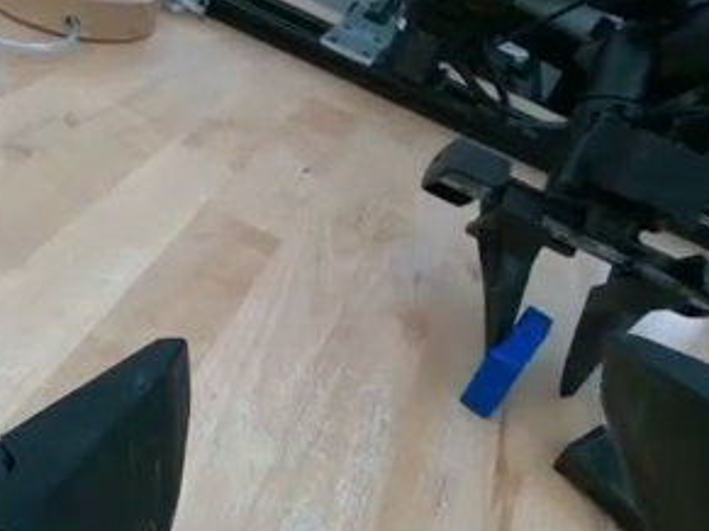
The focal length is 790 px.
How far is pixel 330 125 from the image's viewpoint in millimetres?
600

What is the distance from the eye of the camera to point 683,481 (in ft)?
0.295

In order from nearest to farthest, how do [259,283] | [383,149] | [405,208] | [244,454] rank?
1. [244,454]
2. [259,283]
3. [405,208]
4. [383,149]

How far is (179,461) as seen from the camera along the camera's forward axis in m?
0.100

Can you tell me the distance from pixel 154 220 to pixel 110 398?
342 mm

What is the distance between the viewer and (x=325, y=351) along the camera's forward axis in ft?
1.264

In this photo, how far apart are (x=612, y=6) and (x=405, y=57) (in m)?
0.274

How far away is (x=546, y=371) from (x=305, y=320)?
14.3cm

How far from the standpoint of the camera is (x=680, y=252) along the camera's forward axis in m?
0.672

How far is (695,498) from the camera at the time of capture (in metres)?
0.088

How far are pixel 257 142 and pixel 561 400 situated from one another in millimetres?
257

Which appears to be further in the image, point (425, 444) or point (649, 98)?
point (649, 98)

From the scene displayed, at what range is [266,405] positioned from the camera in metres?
0.341

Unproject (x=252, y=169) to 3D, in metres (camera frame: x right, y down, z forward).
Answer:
(-0.066, -0.062, 0.499)

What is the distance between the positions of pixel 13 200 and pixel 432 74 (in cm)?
41.3

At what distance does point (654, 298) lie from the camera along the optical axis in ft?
1.378

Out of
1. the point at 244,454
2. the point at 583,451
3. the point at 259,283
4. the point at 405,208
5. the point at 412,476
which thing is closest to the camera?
the point at 244,454

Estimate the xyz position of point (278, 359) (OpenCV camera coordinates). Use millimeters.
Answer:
(-36, 43, 368)

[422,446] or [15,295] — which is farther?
[422,446]

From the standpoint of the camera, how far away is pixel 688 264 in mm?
425

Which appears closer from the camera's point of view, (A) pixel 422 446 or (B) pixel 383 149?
(A) pixel 422 446

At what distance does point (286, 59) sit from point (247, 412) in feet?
1.366

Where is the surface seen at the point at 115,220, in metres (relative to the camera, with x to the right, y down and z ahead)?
(-0.124, -0.024, 0.402)
